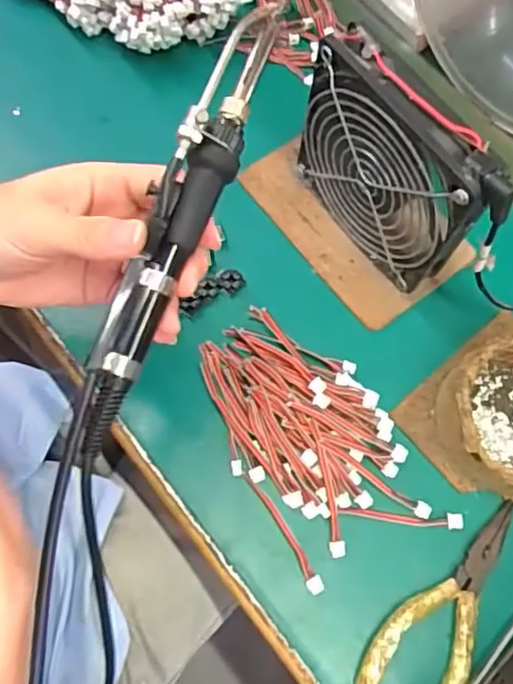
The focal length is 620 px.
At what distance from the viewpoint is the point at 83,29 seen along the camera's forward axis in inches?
17.64

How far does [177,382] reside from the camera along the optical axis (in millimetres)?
390

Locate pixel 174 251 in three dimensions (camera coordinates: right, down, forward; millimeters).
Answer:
(-34, -38, 254)

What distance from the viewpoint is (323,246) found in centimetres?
40.7

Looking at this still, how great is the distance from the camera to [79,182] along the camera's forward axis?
0.894 ft

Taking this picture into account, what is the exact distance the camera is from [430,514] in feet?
1.168

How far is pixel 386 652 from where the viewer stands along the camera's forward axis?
1.064 ft

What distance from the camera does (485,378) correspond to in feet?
1.263

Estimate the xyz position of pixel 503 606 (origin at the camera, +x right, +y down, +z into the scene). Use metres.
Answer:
(0.136, 0.144, 0.341)

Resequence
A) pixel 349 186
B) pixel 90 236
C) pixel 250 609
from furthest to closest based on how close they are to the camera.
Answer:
pixel 349 186, pixel 250 609, pixel 90 236

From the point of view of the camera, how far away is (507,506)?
0.359m

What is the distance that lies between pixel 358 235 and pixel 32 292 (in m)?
0.208

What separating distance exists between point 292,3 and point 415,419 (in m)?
0.322

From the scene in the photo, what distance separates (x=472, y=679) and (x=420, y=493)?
0.095m

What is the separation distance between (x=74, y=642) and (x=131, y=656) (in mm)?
45

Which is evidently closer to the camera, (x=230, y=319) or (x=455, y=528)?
(x=455, y=528)

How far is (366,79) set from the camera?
310mm

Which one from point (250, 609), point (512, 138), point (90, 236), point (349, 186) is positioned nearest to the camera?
point (90, 236)

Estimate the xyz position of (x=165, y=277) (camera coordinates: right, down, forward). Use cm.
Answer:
(-3.7, -2.7, 25.3)

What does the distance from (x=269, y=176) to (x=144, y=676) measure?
0.376 metres

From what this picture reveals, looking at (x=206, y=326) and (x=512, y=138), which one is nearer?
(x=206, y=326)

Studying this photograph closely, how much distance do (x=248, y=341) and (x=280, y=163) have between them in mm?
136

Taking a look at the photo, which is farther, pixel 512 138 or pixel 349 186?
pixel 512 138
